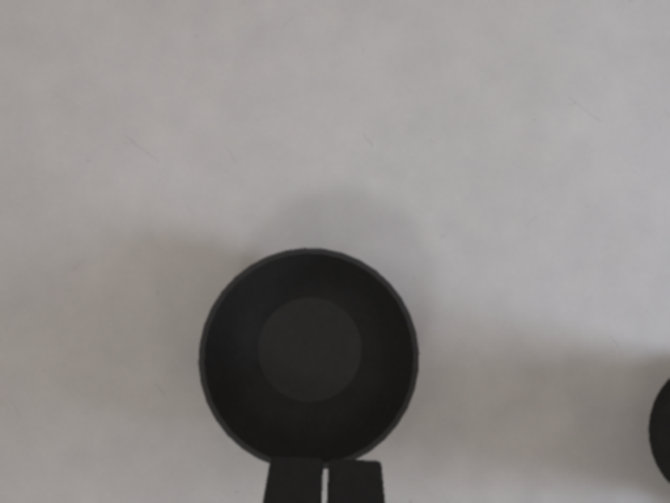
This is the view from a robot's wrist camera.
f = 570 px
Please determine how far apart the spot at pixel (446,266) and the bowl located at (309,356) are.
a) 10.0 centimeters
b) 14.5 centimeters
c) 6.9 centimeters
a)
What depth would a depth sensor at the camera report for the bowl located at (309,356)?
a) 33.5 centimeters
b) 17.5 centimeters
a)
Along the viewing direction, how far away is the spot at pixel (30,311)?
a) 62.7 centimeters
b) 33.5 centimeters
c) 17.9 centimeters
b)
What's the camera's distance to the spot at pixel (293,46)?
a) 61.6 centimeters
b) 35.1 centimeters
b)
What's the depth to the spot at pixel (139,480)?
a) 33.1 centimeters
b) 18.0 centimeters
a)
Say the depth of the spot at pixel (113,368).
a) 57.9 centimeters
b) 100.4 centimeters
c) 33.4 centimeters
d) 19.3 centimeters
c)
